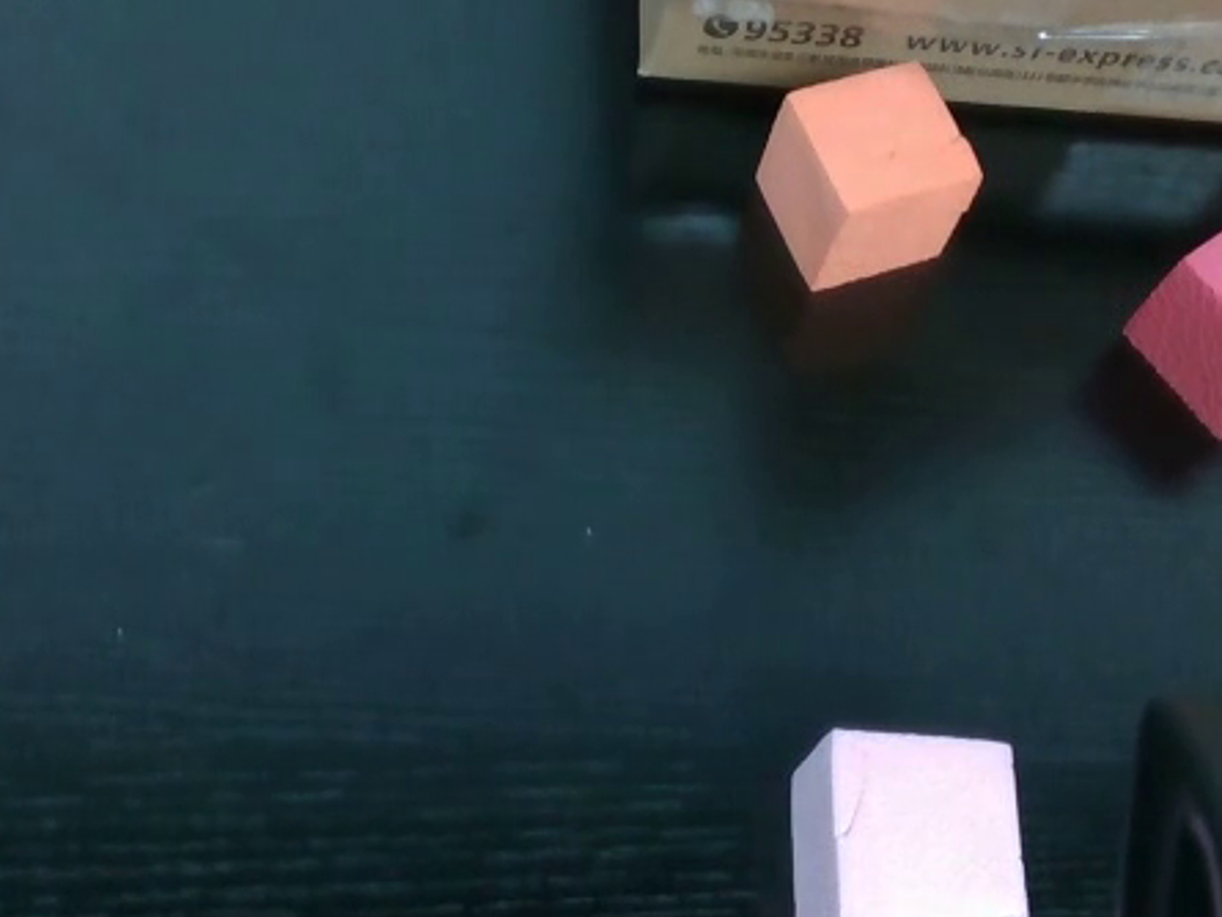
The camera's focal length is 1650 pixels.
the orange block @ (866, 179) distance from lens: 0.376 m.
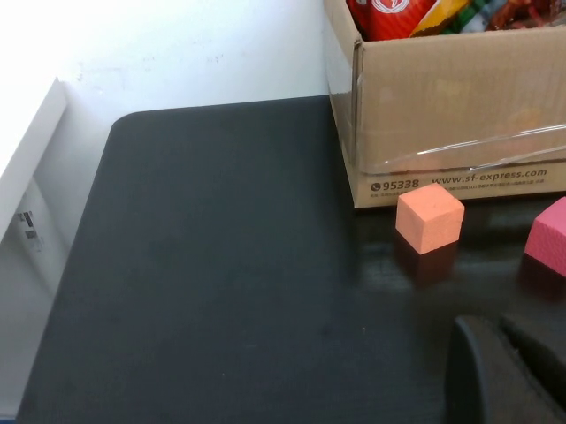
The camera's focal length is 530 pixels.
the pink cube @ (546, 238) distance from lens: 0.387 m.
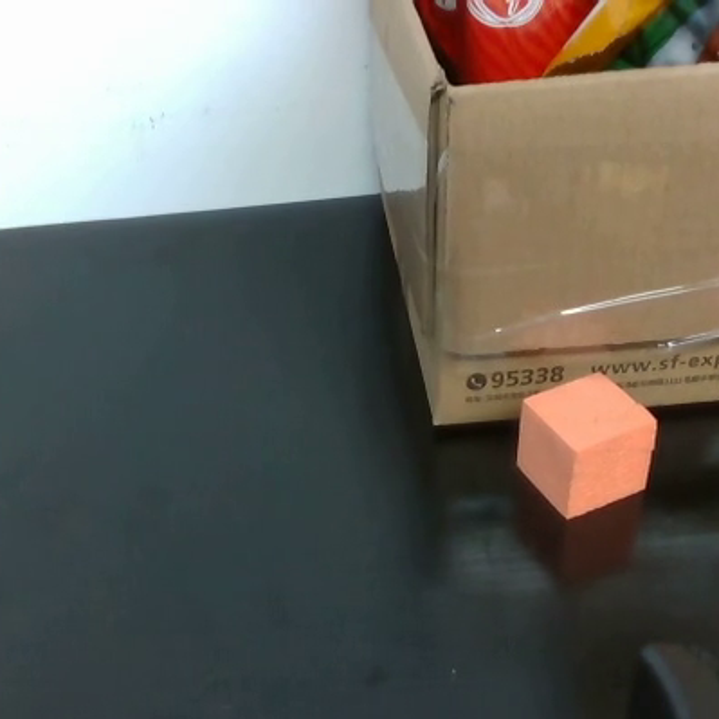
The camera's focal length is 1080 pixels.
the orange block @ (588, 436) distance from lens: 0.399 m.
